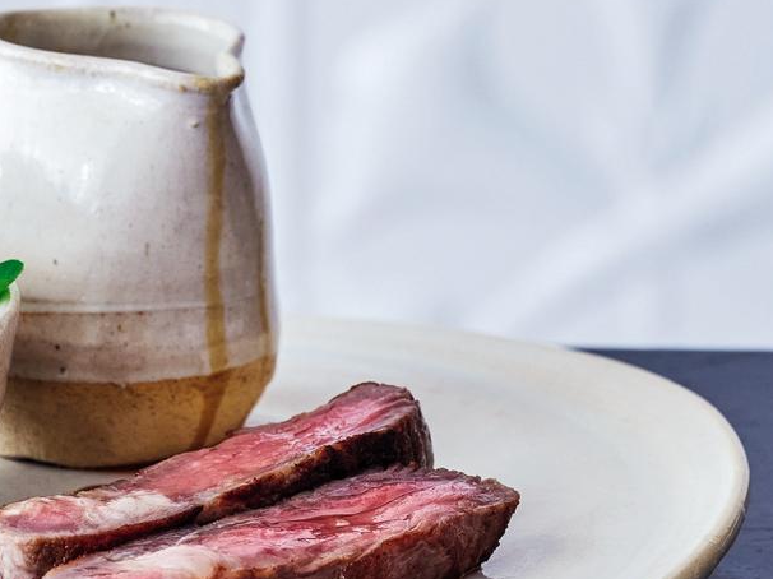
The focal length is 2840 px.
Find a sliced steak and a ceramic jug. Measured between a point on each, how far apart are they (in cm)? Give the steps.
Sliced steak: pixel (265, 568), depth ≈ 54.2 cm
Ceramic jug: pixel (119, 227), depth ≈ 63.1 cm
Gap across the image ≈ 7.5 cm
Depth gap = 63.1 − 54.2 = 8.9 cm
Total distance = √(gap across the image² + depth gap²) = √(7.5² + 8.9²) = 11.6 cm
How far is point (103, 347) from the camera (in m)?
0.637
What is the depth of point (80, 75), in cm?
62.9
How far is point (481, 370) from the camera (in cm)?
73.0
